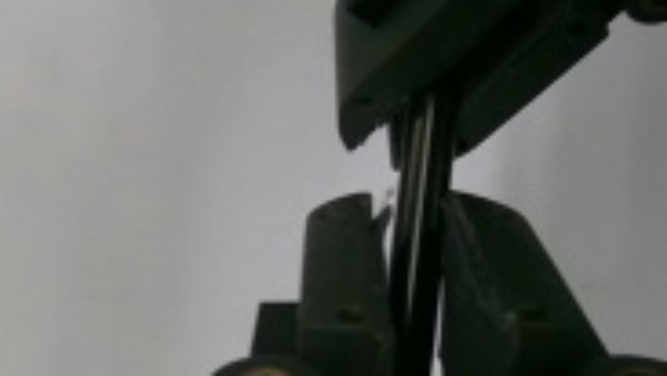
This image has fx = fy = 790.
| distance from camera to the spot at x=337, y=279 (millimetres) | 82 |
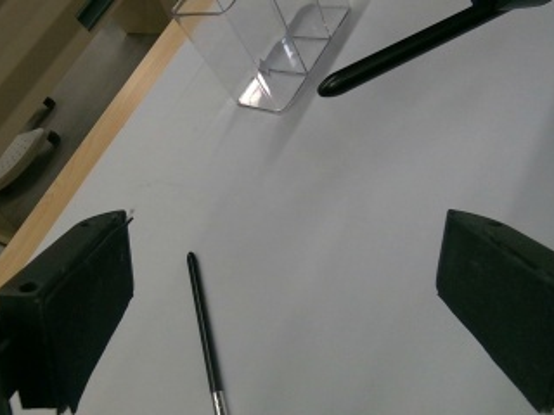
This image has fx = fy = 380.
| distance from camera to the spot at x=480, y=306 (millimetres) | 87 |
